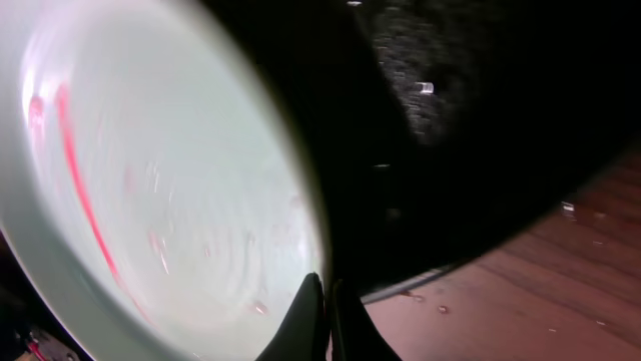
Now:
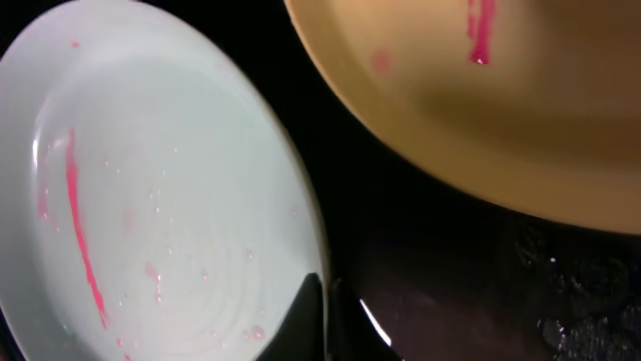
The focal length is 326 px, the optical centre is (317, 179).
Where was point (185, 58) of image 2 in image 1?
out of view
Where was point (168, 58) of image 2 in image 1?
out of view
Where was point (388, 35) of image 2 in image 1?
out of view
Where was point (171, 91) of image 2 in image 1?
out of view
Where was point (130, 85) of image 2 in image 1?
out of view
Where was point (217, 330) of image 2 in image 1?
[75, 73]
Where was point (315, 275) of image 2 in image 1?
on the gripper
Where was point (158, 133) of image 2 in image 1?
out of view
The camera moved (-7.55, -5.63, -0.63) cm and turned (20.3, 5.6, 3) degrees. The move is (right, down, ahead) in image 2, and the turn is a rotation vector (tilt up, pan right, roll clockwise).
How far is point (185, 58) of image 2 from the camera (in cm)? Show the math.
Match in image 1: out of view, so can't triangulate
Depth by eye ≈ 12.4 cm
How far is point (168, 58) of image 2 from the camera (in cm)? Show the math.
Match in image 1: out of view, so can't triangulate
Depth by eye ≈ 12.7 cm
